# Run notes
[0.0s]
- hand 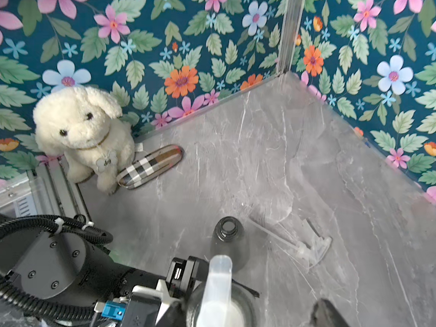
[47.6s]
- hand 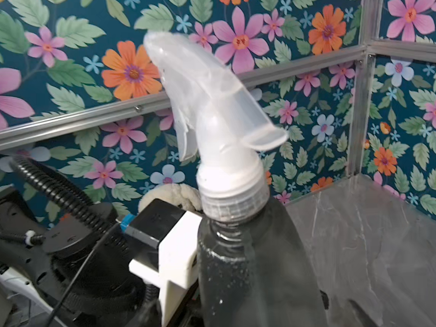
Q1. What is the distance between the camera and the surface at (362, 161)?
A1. 854 millimetres.

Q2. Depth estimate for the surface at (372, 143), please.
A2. About 788 millimetres from the camera.

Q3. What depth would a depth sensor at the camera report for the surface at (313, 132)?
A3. About 783 millimetres.

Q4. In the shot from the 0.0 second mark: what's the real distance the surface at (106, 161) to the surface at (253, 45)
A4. 525 millimetres or so.

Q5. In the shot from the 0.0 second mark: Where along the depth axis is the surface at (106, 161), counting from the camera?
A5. I'd say 605 millimetres.

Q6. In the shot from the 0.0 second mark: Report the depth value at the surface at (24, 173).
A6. About 682 millimetres.

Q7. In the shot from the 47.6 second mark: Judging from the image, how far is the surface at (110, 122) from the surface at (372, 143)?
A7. About 764 millimetres, straight-line.

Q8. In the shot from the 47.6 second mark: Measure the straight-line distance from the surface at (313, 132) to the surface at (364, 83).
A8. ~197 millimetres

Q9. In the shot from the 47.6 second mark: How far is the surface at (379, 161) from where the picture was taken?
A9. 784 millimetres or so.

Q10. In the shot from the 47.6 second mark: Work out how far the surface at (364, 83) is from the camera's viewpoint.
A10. That's 737 millimetres.

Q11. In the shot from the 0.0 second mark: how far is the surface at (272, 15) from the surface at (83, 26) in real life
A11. I get 501 millimetres.

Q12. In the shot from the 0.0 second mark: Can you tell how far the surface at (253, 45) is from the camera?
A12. About 790 millimetres.

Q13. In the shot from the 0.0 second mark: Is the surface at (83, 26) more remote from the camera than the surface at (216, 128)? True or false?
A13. false

